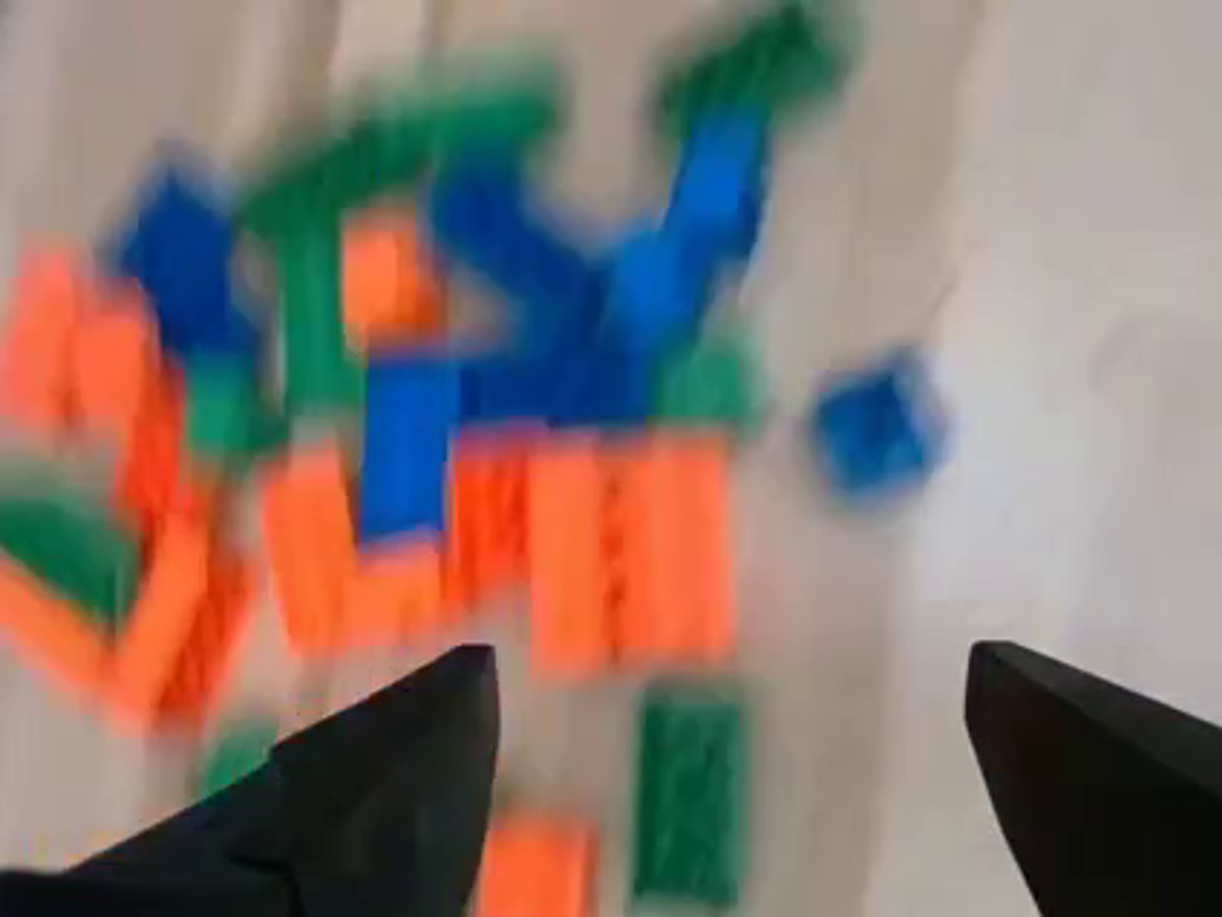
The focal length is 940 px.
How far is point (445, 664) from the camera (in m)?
0.098
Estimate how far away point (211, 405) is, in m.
0.311
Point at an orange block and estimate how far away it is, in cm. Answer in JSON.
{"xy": [534, 909], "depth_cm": 27.2}
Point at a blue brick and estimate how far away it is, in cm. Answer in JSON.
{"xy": [880, 419], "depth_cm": 26.9}
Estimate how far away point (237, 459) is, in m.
0.319
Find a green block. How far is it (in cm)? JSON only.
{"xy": [693, 719], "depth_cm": 26.7}
